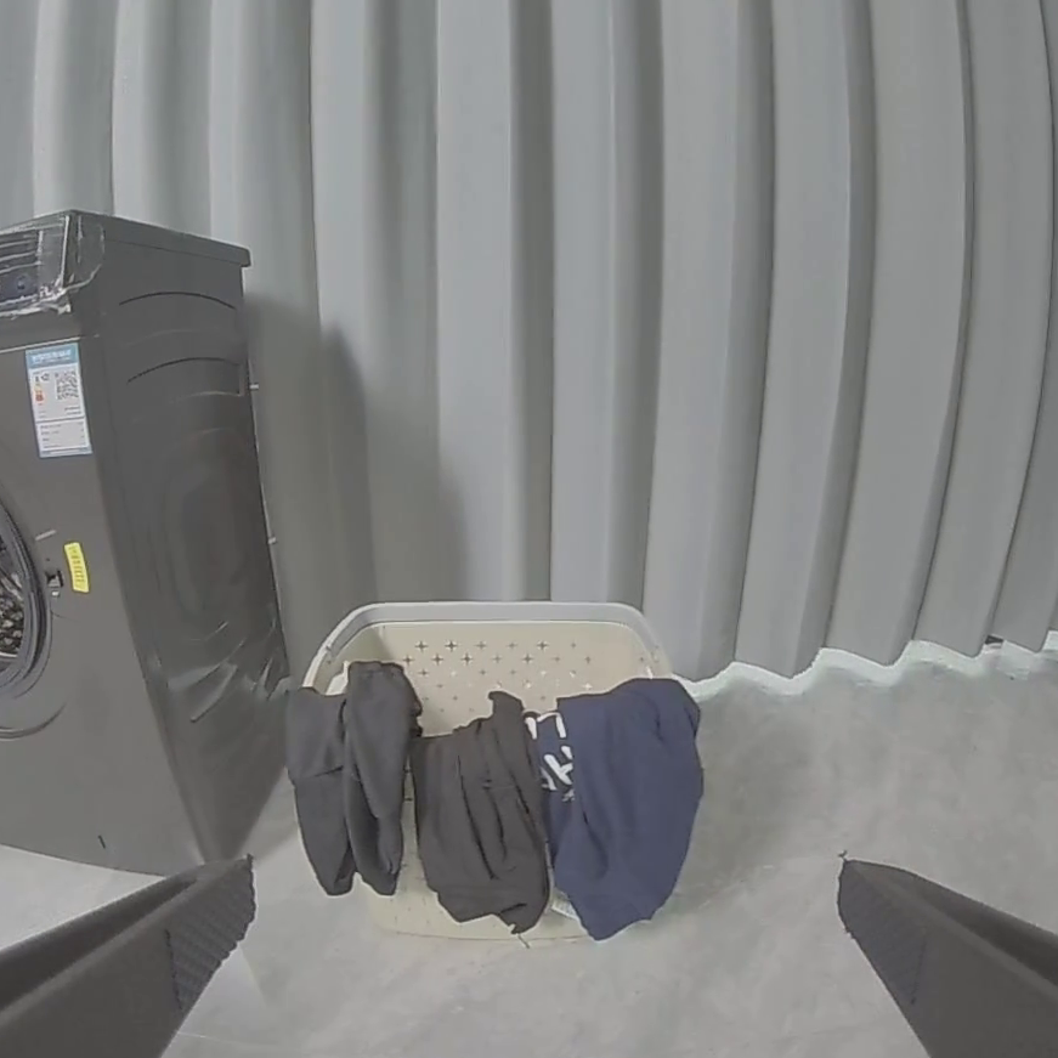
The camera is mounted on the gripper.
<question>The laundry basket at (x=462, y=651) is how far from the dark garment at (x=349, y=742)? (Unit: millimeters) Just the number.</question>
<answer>295</answer>
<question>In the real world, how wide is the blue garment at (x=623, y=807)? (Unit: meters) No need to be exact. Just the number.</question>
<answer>0.15</answer>
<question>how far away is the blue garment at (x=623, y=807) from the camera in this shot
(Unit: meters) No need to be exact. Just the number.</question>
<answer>0.57</answer>
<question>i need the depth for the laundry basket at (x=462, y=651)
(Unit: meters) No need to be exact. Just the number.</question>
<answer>0.84</answer>
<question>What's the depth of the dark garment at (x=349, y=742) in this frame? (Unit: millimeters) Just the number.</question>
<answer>554</answer>
